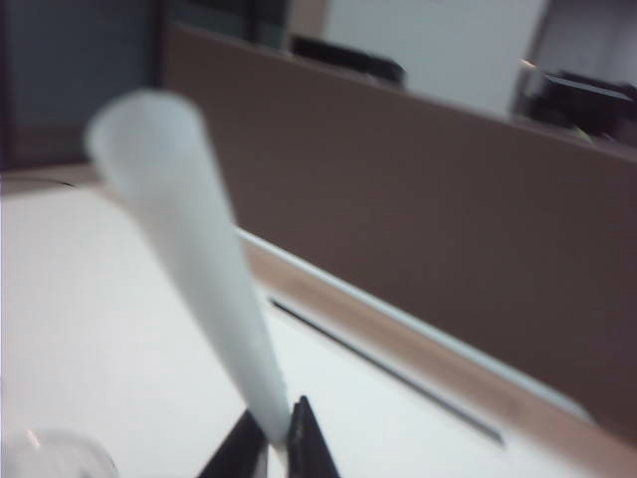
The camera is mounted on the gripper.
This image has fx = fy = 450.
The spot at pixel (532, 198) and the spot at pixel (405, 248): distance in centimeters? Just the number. 19.6
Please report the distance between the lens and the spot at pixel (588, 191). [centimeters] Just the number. 54.1
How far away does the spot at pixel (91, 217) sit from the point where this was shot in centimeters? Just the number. 85.2
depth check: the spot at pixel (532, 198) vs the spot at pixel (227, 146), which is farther spot at pixel (227, 146)
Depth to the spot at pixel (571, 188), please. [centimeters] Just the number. 55.0
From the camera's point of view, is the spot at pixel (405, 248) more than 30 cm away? Yes.
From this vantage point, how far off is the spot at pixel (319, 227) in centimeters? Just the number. 77.7
